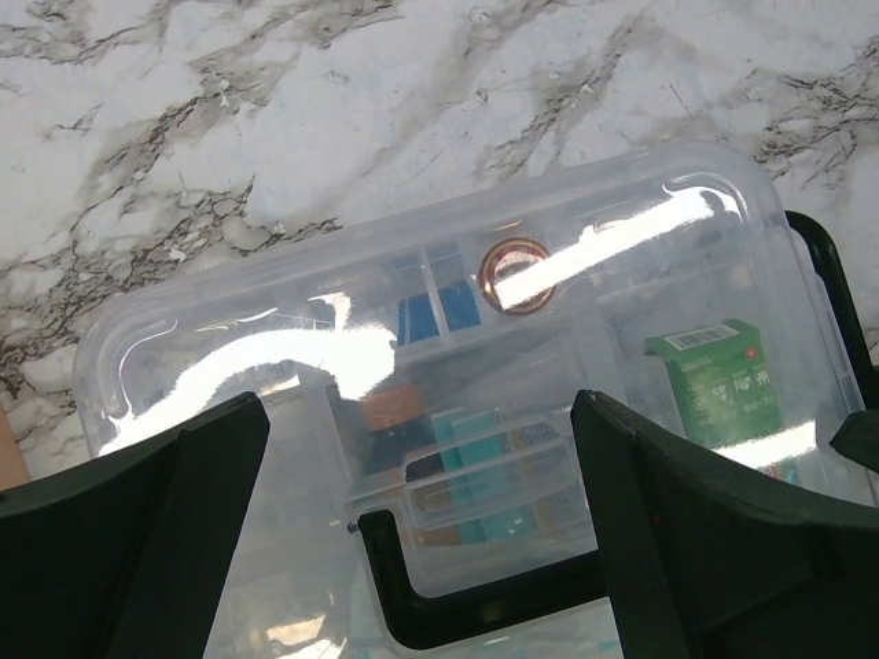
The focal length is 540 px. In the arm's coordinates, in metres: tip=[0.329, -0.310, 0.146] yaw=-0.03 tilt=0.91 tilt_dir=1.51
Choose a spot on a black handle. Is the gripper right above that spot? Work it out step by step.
Black handle: at (422, 623)
Going straight down, the gripper lands at: (418, 401)
Gap right in the image ≈ 0.001 m
Gap up in the image ≈ -0.062 m
Image right, in the arm's axes = (cos(yaw), sin(yaw)) = (cos(-0.03), sin(-0.03)) = (1.000, -0.030)
Image up, in the arm's axes = (-sin(yaw), cos(yaw)) = (0.030, 1.000)
Move = gap right * image right + gap up * image up = 0.001 * (1.000, -0.030) + (-0.062) * (0.030, 1.000) = (-0.001, -0.062) m
Goal = tip + move = (0.329, -0.310) + (-0.001, -0.062) = (0.328, -0.372) m
Distance to move = sqrt((-0.001)^2 + (-0.062)^2) = 0.062 m
Lined up (within 0.02 m)? 0.062 >= 0.02, so no
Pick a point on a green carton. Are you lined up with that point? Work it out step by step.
Green carton: at (716, 364)
Going straight down, the gripper lands at: (418, 401)
Gap right in the image ≈ 0.091 m
Gap up in the image ≈ 0.011 m
Image right, in the arm's axes = (cos(yaw), sin(yaw)) = (cos(-0.03), sin(-0.03)) = (1.000, -0.030)
Image up, in the arm's axes = (-sin(yaw), cos(yaw)) = (0.030, 1.000)
Move = gap right * image right + gap up * image up = 0.091 * (1.000, -0.030) + 0.011 * (0.030, 1.000) = (0.091, 0.008) m
Goal = tip + move = (0.329, -0.310) + (0.091, 0.008) = (0.420, -0.302) m
Distance to move = sqrt(0.091^2 + 0.008^2) = 0.091 m
Lined up (within 0.02 m)? 0.091 >= 0.02, so no
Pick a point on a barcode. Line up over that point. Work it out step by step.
Barcode: at (706, 335)
Going straight down, the gripper lands at: (418, 401)
Gap right in the image ≈ 0.087 m
Gap up in the image ≈ 0.019 m
Image right, in the arm's axes = (cos(yaw), sin(yaw)) = (cos(-0.03), sin(-0.03)) = (1.000, -0.030)
Image up, in the arm's axes = (-sin(yaw), cos(yaw)) = (0.030, 1.000)
Move = gap right * image right + gap up * image up = 0.087 * (1.000, -0.030) + 0.019 * (0.030, 1.000) = (0.088, 0.016) m
Goal = tip + move = (0.329, -0.310) + (0.088, 0.016) = (0.417, -0.294) m
Distance to move = sqrt(0.088^2 + 0.016^2) = 0.089 m
Lined up already (within 0.02 m)? 0.089 >= 0.02, so no
